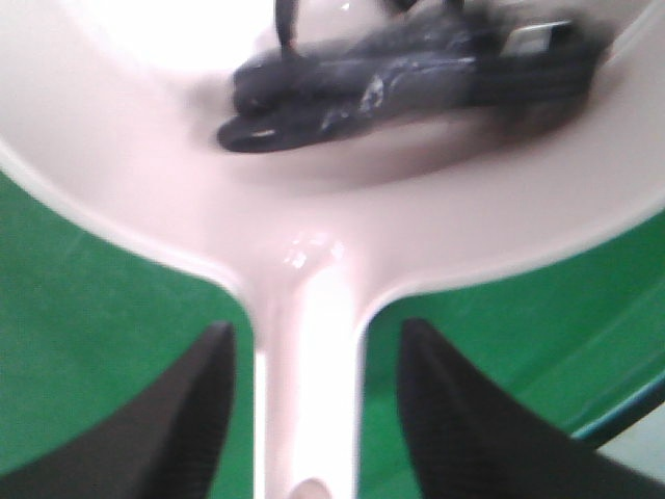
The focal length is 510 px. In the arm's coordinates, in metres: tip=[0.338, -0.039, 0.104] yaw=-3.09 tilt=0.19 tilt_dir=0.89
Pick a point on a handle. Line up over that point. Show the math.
Handle: at (306, 394)
Where the gripper would land: (317, 355)
Offset right in the image ≈ -0.002 m
Offset up in the image ≈ -0.006 m
Image right, in the arm's axes = (cos(yaw), sin(yaw)) = (cos(-3.09), sin(-3.09)) = (-0.999, -0.052)
Image up, in the arm's axes = (-sin(yaw), cos(yaw)) = (0.052, -0.999)
Move = offset right · image right + offset up · image up = -0.002 · (-0.999, -0.052) + (-0.006) · (0.052, -0.999) = (0.002, 0.006) m
New position = tip + move = (0.338, -0.039) + (0.002, 0.006) = (0.340, -0.033) m
Distance to move = √(0.002² + 0.006²) = 0.006 m
Lined up before the move (within 0.02 m)? 0.006 < 0.02, so yes
